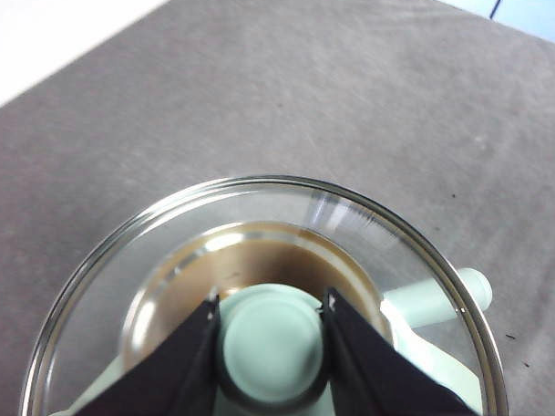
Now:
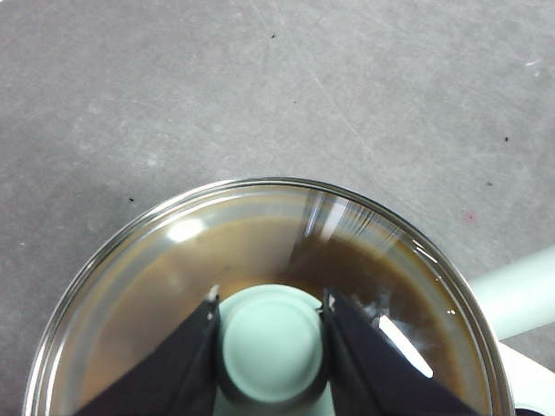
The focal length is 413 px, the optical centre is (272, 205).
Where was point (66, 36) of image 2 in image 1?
[119, 94]
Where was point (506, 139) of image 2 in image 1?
[453, 195]
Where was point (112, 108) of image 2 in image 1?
[152, 152]
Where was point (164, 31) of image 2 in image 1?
[195, 96]
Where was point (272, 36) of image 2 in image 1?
[279, 105]
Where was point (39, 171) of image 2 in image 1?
[94, 196]
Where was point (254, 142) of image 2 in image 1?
hidden
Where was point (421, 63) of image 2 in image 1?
[393, 133]
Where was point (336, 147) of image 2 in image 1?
hidden
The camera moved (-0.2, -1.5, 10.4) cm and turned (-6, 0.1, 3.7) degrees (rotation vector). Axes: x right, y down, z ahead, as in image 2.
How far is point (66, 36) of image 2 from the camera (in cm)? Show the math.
In image 1: (119, 94)
Lens distortion: small
Without the rotation = (119, 94) rotated by (6, -0.1, -3.7) degrees = (105, 57)
Parallax in x = 105 - 66 = 39 px
Pixels from centre = 105 - 272 = -167 px
Depth = (focal length * move right - pixels from centre * move ahead) / parallax = (413 * (-0.2) - (-167) * 10.4) / 39 = (-82.6 - (-1736.8)) / 39 = 1654.2 / 39 = 42.4 cm
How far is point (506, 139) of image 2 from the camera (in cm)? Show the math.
In image 1: (453, 195)
Lens distortion: small
Without the rotation = (453, 195) rotated by (6, -0.1, -3.7) degrees = (451, 140)
Parallax in x = 451 - 506 = -55 px
Pixels from centre = 451 - 272 = 179 px
Depth = (focal length * move right - pixels from centre * move ahead) / parallax = (413 * (-0.2) - 179 * 10.4) / (-55) = (-82.6 - 1861.6) / (-55) = -1944.2 / (-55) = 35.3 cm
